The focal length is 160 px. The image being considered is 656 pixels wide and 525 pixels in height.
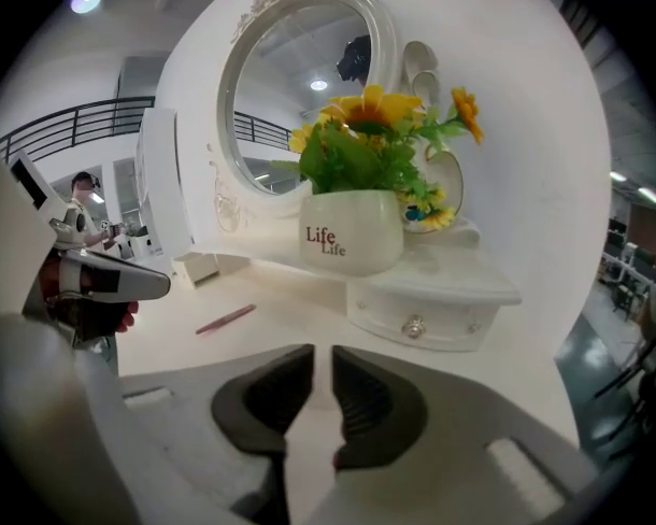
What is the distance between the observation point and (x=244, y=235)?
0.460m

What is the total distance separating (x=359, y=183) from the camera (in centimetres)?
13.8

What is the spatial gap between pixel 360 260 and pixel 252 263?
1.391ft

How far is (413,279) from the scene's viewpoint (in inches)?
5.39

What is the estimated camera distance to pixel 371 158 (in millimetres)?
121

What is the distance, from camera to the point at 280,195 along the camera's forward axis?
13.19 inches

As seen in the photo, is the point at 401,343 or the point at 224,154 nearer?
the point at 401,343

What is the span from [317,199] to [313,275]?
0.234 m

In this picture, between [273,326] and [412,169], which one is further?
[273,326]

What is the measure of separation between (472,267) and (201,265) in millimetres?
545

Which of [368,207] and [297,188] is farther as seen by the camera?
[297,188]

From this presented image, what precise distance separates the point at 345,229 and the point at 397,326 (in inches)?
4.69

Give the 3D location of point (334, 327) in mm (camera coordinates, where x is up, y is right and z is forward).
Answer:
(-89, 10, 212)

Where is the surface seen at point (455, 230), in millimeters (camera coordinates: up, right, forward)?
(47, 185, 200)

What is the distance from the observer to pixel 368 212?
0.133 meters

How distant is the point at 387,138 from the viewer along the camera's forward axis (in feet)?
0.384

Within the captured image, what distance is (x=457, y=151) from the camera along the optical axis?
0.528 feet
